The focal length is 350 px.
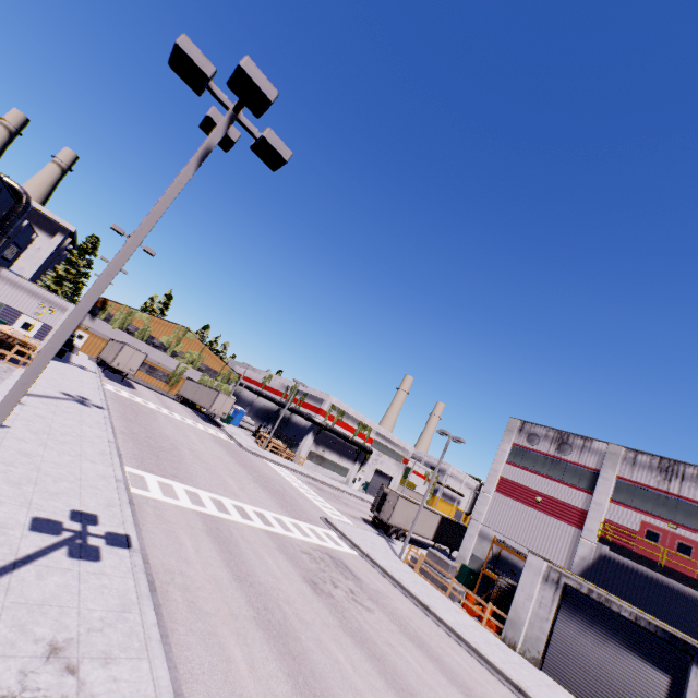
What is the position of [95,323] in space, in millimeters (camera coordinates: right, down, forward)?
(-35329, -3571, 48625)

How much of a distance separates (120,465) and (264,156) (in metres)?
15.5

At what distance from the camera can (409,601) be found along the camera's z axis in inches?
733

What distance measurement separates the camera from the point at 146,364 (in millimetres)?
53219

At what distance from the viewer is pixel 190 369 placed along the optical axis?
56.7m

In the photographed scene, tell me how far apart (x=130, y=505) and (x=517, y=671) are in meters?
18.5

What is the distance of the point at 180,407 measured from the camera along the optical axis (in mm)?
45938

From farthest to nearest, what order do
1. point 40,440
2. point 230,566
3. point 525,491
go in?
point 525,491 → point 40,440 → point 230,566

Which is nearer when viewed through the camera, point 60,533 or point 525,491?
point 60,533

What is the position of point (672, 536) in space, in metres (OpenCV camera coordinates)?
(20.95, 12.12, 22.61)

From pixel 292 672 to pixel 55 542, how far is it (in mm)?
6735

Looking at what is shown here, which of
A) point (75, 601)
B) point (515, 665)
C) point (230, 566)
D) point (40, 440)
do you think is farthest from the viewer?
point (515, 665)

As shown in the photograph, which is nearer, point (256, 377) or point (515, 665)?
point (515, 665)

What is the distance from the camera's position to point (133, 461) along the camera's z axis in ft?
57.5

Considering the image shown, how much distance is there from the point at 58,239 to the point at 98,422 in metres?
54.4

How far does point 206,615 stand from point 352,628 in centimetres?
599

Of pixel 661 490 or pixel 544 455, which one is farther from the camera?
pixel 544 455

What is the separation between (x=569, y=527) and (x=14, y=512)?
3210 centimetres

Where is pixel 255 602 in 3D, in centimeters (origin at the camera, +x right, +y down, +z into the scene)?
(-295, 802, 1104)

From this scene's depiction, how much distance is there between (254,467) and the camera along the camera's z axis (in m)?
32.4

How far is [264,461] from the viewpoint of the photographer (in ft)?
126

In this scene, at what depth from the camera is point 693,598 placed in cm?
2078

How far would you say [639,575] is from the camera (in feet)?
74.5
